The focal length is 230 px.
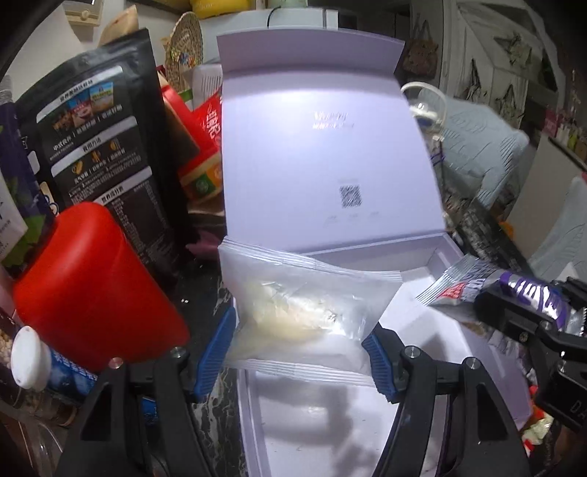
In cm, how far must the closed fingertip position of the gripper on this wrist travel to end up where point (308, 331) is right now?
4.0

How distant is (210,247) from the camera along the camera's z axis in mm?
238

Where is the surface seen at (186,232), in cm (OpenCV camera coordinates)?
(-11.5, -1.7, 22.6)

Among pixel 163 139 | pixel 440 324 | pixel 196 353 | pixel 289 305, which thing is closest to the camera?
pixel 196 353

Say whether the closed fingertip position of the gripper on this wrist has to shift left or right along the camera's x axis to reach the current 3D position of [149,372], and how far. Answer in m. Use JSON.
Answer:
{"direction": "left", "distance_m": 0.053}

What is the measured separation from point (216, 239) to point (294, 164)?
11.6cm

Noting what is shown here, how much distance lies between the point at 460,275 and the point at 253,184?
184 millimetres

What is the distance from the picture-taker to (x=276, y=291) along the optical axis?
0.097 meters

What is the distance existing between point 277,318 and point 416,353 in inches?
2.36

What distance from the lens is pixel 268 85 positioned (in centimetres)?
19.9

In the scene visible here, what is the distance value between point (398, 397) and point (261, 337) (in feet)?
0.208

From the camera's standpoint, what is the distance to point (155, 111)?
13.8 centimetres

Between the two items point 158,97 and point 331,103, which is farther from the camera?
point 331,103

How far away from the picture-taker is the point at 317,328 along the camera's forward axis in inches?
3.61

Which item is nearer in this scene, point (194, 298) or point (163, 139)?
point (163, 139)

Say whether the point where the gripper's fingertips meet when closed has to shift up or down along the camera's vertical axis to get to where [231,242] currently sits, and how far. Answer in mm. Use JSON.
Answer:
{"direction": "up", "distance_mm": 37}

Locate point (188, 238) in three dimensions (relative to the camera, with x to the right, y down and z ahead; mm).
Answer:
(-115, -10, 232)

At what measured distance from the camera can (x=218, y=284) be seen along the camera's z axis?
0.241 m

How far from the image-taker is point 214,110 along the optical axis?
289 millimetres

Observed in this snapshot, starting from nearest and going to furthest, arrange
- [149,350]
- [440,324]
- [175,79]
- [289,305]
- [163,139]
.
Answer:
1. [289,305]
2. [149,350]
3. [163,139]
4. [440,324]
5. [175,79]

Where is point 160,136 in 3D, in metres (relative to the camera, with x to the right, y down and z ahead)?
(-0.114, -0.096, 0.153)

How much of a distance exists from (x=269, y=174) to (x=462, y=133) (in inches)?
23.67

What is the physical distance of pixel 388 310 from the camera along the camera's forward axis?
0.207m

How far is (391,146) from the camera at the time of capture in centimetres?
20.4

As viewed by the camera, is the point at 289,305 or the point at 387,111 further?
the point at 387,111

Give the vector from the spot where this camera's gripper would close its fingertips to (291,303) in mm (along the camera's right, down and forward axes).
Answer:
(0, -11, -36)

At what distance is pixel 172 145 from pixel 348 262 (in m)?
0.197
